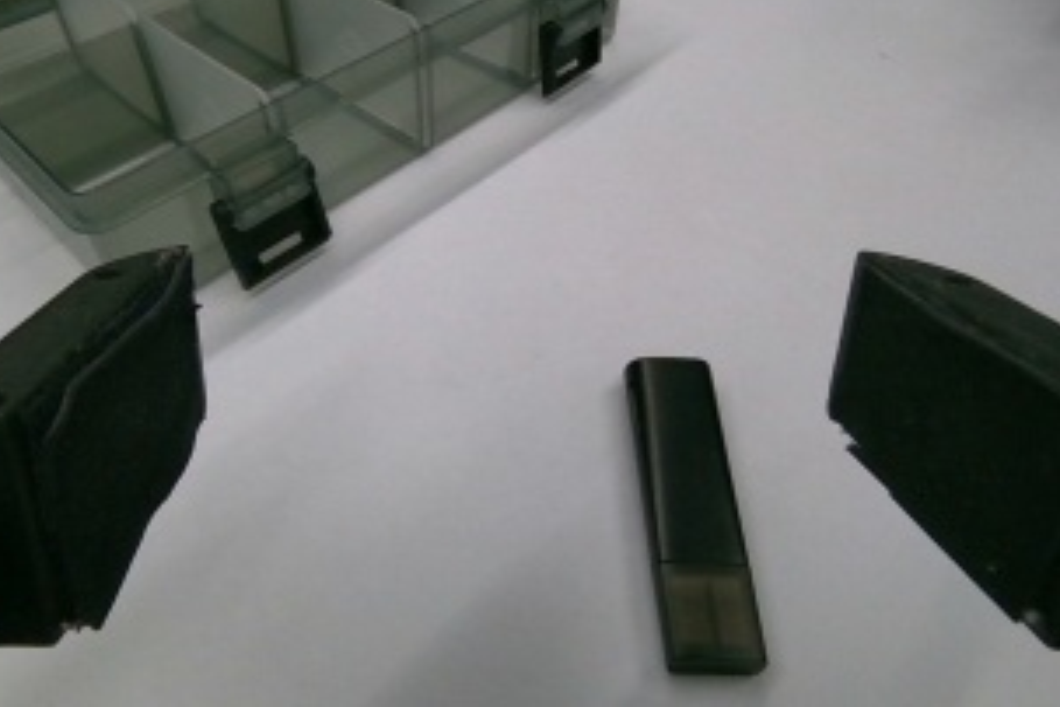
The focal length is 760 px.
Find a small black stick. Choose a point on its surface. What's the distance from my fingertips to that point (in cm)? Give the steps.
Where the fingertips would meet: pixel (534, 330), depth ~ 11.2 cm
Small black stick: pixel (690, 509), depth ~ 13.8 cm
Ahead = object depth - fingertip depth = 13.8 - 11.2 = 2.6 cm
Right of the fingertips ~ 3.1 cm
Down from the fingertips ~ 3.4 cm
Straight-line distance = sqrt(ahead**2 + right**2 + down**2) = sqrt(2.6**2 + 3.1**2 + 3.4**2) = 5.3 cm
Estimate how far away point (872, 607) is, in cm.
13.3
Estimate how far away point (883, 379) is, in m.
0.087
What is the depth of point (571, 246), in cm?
20.0
